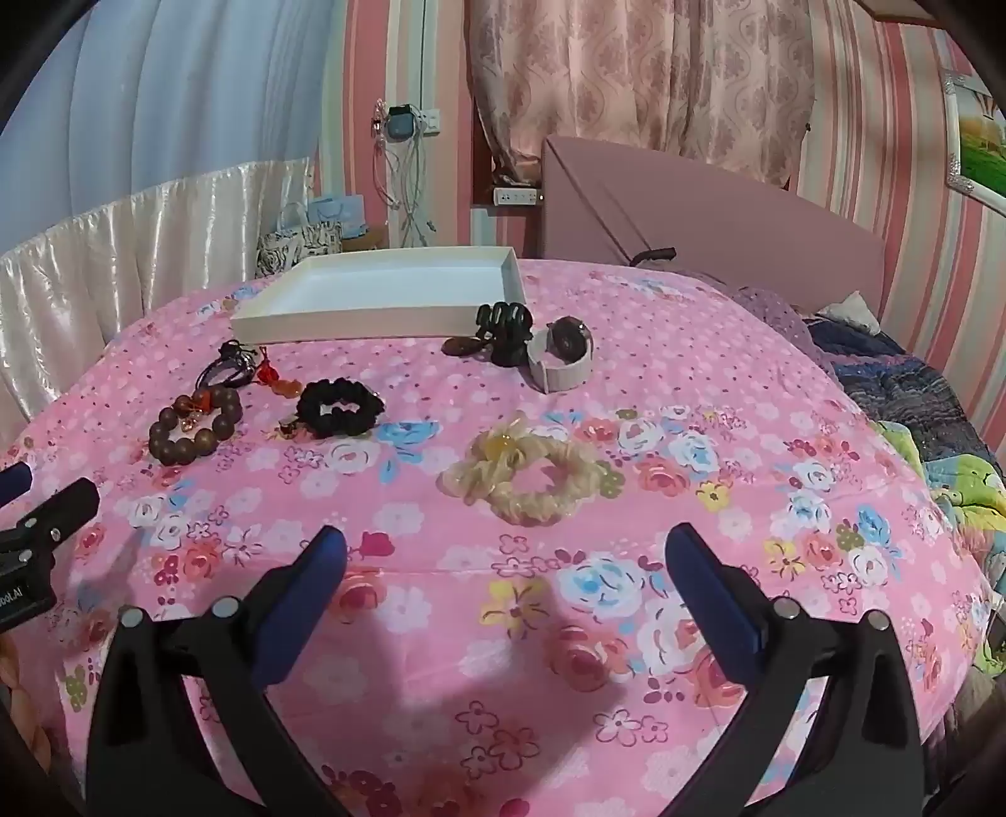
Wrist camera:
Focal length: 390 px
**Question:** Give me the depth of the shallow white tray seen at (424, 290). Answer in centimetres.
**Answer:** 47.7 centimetres.

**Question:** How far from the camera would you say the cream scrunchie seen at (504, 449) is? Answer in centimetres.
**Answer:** 21.5 centimetres.

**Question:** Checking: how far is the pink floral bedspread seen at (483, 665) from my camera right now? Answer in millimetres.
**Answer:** 134 millimetres.

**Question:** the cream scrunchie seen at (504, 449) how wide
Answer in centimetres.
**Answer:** 4.9 centimetres.

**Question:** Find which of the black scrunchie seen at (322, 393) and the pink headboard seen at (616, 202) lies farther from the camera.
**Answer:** The pink headboard.

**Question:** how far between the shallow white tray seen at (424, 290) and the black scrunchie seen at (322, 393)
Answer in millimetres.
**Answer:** 258 millimetres.

